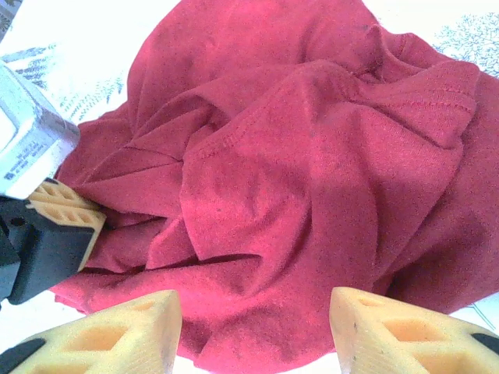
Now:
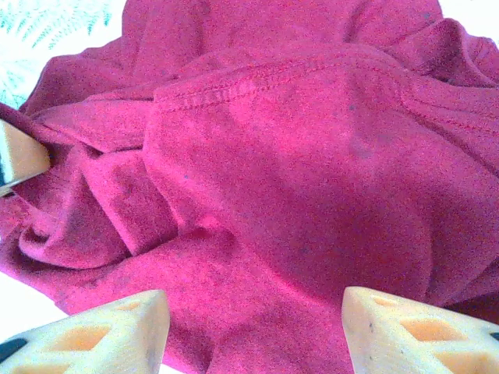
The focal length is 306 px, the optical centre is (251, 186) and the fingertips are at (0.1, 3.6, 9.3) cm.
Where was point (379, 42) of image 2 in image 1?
[327, 56]
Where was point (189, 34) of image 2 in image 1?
[178, 86]
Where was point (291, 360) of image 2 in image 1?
[274, 342]
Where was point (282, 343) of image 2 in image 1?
[268, 328]
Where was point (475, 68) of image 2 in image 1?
[400, 62]
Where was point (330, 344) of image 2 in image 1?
[310, 326]
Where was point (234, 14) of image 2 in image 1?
[211, 62]
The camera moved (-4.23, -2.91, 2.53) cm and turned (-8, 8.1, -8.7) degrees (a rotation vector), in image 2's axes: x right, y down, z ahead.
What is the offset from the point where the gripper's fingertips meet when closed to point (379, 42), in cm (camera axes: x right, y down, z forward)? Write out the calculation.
Same point in image 1: (327, 56)
Lens distortion: small
Corrected for the turn = (327, 56) rotated by (8, -8.1, 8.7) degrees = (309, 18)
Disparity in x = 309 - 379 = -70 px
Pixels from centre = 309 - 251 = 58 px
Depth = (focal length * move right - pixels from centre * move ahead) / disparity = (306 * (-4.23) - 58 * 2.53) / (-70) = (-1294.38 - 146.74) / (-70) = -1441.12 / (-70) = 20.6 cm
Right of the camera ≈ 8.7 cm
Down from the camera ≈ -9.9 cm
Offset = (right, down, depth) - fingertips = (8.7, -9.9, 20.6) - (0.1, 3.6, 9.3) = (8.6, -13.5, 11.3) cm
Is that point where the fingertips would close? no
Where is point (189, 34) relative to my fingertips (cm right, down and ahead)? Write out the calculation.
Same point in image 1: (178, 86)
Lens distortion: small
Corrected for the turn = (178, 86) rotated by (8, -8.1, 8.7) degrees = (146, 16)
Disparity in x = 146 - 189 = -43 px
Pixels from centre = 146 - 251 = -105 px
Depth = (focal length * move right - pixels from centre * move ahead) / disparity = (306 * (-4.23) - (-105) * 2.53) / (-43) = (-1294.38 - (-265.65)) / (-43) = -1028.73 / (-43) = 23.9 cm
Right of the camera ≈ -4.9 cm
Down from the camera ≈ -12.0 cm
Offset = (right, down, depth) - fingertips = (-4.9, -12.0, 23.9) - (0.1, 3.6, 9.3) = (-5.0, -15.6, 14.6) cm
Is that point where the fingertips would close? no
